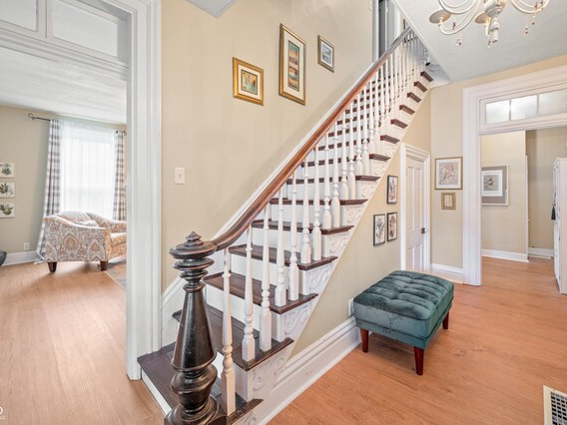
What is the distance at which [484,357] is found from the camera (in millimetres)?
2011

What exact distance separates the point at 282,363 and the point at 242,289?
511 millimetres

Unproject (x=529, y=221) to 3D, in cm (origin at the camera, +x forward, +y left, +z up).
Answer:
(522, -508, -20)

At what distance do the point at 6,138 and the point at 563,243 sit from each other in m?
8.67

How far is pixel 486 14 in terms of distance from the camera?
1.69 m

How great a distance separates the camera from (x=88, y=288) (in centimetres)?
361

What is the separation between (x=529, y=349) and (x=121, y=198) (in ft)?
23.7

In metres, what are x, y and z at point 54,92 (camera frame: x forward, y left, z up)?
(4.35, 3.60, 1.90)

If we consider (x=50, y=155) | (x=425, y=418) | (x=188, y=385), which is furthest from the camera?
(x=50, y=155)

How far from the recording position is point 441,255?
3.93 metres

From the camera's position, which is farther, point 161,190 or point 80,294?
point 80,294

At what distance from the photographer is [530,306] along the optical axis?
9.44ft

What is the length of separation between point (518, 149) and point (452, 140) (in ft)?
8.27

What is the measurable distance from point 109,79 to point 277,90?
2.67 metres

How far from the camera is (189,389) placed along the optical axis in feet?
3.56

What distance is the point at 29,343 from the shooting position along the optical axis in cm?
228

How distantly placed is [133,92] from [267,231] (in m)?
1.32

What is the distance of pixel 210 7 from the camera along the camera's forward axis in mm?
2124

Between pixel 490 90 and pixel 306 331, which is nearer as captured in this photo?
pixel 306 331

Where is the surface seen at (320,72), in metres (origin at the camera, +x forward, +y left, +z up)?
(3.30, -0.48, 1.76)

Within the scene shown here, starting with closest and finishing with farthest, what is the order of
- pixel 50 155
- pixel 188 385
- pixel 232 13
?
pixel 188 385
pixel 232 13
pixel 50 155

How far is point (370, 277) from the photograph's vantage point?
100 inches

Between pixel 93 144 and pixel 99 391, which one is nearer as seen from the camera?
pixel 99 391
